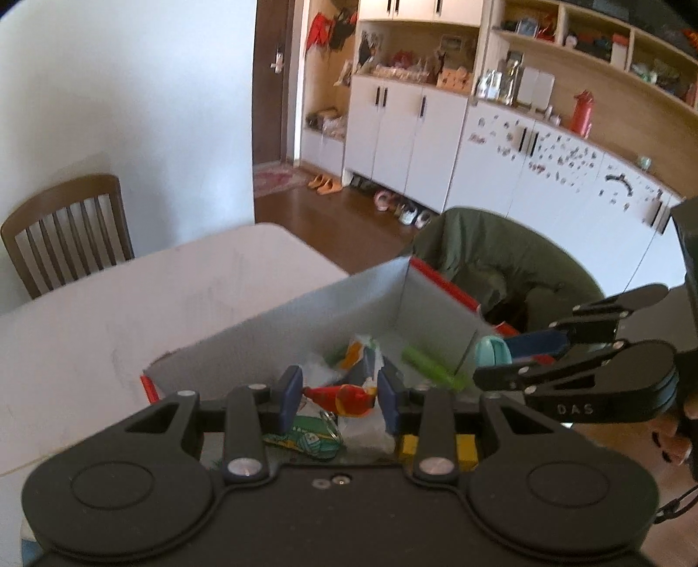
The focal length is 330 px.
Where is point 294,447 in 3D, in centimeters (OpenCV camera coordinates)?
(-4.1, 12.4, 24.8)

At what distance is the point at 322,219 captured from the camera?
7.227 ft

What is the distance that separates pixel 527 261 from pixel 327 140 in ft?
7.757

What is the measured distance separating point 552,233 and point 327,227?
1.399 meters

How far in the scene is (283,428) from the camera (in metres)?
0.103

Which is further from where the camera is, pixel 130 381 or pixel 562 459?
pixel 130 381

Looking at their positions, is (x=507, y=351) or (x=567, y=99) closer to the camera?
(x=507, y=351)

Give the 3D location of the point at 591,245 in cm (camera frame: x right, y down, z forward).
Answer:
(127.3, -26.5, 129.6)

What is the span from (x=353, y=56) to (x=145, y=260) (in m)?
2.375

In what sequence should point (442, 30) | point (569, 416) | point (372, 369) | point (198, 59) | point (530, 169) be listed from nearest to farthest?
point (569, 416), point (372, 369), point (198, 59), point (530, 169), point (442, 30)

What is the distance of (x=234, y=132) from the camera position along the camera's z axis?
1084 millimetres

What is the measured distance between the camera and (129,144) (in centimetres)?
83.6

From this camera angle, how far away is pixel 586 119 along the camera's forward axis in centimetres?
114.1

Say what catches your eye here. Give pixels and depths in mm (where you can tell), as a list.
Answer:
- white table (131, 314): 375 mm
- green stick (430, 364): 347 mm
- white cardboard box (349, 305): 322 mm
- wooden chair (66, 227)
- green jacket (502, 257): 632 mm
- teal pencil sharpener (491, 349): 223 mm

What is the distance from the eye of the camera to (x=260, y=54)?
2.165m

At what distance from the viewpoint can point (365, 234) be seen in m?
2.111

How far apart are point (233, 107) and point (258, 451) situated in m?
1.267

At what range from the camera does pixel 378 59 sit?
79.25 inches
